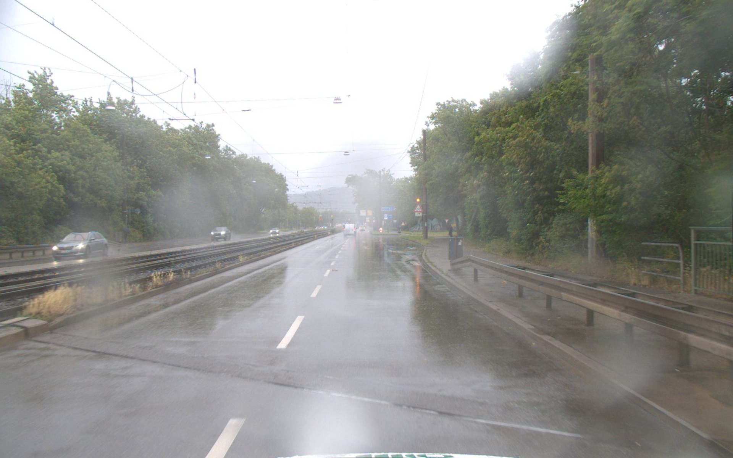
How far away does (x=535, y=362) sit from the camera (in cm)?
715

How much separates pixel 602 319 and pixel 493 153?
74.8 ft

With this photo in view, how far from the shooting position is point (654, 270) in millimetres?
14584

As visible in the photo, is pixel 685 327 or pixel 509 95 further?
pixel 509 95

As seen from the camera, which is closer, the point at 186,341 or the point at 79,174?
the point at 186,341

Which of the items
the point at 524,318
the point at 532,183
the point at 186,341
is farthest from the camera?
the point at 532,183

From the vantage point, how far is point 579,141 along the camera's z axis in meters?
20.6

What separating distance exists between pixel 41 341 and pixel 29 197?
136ft

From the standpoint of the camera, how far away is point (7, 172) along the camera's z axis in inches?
1581

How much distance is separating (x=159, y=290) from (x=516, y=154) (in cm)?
1430

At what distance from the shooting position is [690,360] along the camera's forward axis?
21.2 feet

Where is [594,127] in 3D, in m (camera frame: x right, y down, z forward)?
(6.33, -2.65, 17.56)

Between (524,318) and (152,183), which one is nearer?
(524,318)

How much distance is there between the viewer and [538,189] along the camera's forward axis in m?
23.1

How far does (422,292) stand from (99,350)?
6229cm

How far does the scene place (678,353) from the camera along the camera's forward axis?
22.5 feet

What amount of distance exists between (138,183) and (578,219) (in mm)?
62305

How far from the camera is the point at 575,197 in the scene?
17.6 m

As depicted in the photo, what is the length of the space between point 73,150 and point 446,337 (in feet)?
184

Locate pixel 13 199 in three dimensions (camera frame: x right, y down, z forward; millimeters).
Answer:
(-24735, -1726, 42423)

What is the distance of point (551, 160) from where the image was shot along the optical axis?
2299 cm

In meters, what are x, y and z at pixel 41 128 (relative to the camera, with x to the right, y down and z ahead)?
(-30.35, -8.44, 56.52)

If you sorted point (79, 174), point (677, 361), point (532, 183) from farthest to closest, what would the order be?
point (79, 174) → point (532, 183) → point (677, 361)
